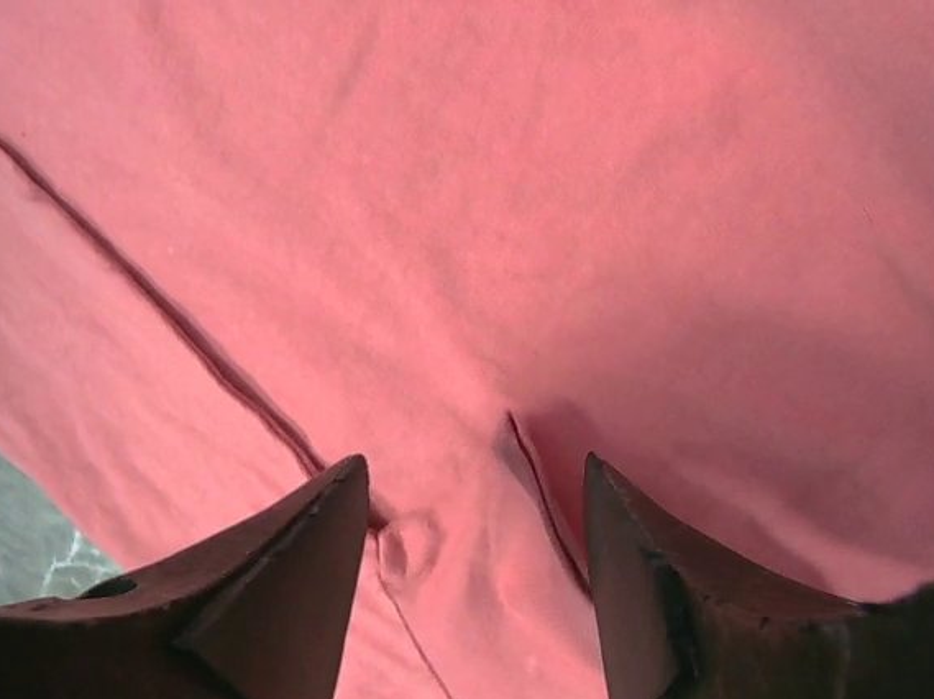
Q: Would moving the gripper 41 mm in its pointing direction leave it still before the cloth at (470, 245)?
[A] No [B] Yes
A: [B]
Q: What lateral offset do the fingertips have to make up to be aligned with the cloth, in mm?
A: Left by 2 mm
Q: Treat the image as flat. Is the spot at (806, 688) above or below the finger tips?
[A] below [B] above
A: [A]
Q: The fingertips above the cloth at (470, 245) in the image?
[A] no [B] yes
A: [A]
